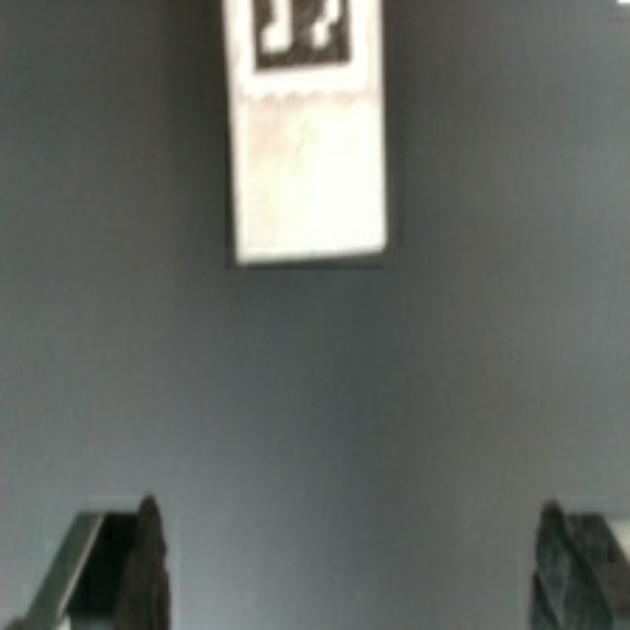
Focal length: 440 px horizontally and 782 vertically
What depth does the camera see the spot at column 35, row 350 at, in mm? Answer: Estimated at 125 millimetres.
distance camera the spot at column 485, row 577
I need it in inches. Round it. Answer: Somewhere near 5 inches.
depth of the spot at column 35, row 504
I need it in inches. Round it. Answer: It's roughly 5 inches from the lens.
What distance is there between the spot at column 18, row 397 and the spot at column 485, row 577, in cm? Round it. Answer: ~14 centimetres
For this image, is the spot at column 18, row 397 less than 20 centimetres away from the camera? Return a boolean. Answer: true
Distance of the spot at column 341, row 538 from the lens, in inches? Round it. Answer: Its depth is about 5 inches.
